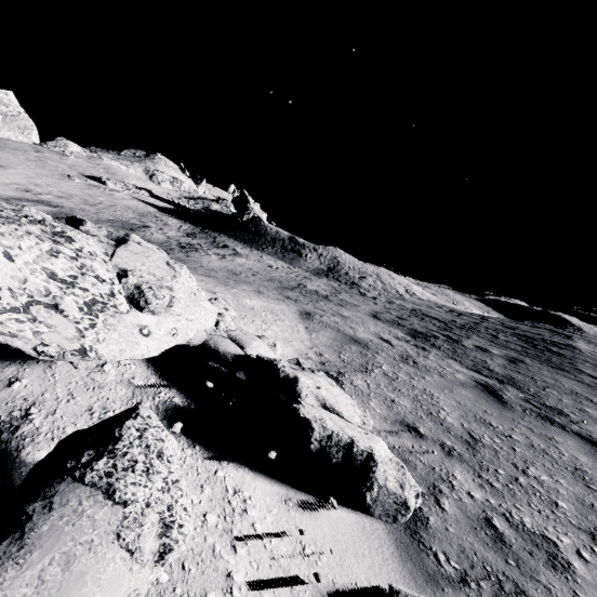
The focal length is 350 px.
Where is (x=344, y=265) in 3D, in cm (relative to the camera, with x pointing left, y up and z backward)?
(-395, 285, -3046)

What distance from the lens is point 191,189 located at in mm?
52827

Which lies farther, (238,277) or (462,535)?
(238,277)

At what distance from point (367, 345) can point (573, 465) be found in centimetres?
361

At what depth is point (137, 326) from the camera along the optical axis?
8.54 feet

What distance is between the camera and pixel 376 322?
10.6 m

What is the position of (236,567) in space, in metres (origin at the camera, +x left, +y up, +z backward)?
(0.32, -1.39, -1.75)

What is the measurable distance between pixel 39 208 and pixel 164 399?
70.4 feet

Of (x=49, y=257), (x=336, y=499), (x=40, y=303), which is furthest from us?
(x=336, y=499)

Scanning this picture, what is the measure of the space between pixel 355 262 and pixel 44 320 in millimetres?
31968

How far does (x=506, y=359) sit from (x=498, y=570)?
25.7ft

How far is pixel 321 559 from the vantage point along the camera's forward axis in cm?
206

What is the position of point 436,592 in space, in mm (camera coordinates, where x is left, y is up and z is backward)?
(-885, -1895, -2230)

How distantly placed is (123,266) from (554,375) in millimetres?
9692

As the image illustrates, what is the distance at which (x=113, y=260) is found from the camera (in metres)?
2.93

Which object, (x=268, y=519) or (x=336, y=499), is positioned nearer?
(x=268, y=519)

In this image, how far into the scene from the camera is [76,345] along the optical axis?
2.06 meters

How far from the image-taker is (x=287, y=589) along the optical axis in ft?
5.83

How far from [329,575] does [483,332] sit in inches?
534

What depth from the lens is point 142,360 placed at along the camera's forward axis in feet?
10.3

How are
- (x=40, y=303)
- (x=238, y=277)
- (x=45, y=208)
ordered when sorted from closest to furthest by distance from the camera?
(x=40, y=303)
(x=238, y=277)
(x=45, y=208)

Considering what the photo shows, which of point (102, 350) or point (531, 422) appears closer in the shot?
point (102, 350)

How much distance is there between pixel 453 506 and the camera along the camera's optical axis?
306 centimetres
